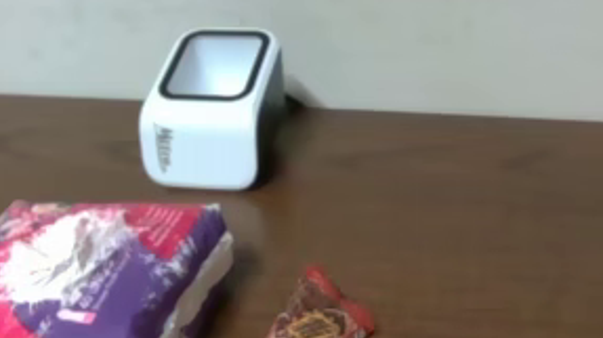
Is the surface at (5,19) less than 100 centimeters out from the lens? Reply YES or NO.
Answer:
YES
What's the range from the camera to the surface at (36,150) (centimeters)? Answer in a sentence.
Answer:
The camera sees the surface at (36,150) at a depth of 59.7 centimeters.
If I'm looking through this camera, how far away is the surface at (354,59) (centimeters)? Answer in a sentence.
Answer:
The depth of the surface at (354,59) is 60.1 centimeters.
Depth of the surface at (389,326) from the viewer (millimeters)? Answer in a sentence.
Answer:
The depth of the surface at (389,326) is 358 millimeters.
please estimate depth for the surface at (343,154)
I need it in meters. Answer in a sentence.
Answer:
From the lens, the surface at (343,154) is about 0.547 meters away.
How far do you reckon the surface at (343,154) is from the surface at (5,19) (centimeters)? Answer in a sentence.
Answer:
From the surface at (343,154) to the surface at (5,19) it is 36.4 centimeters.
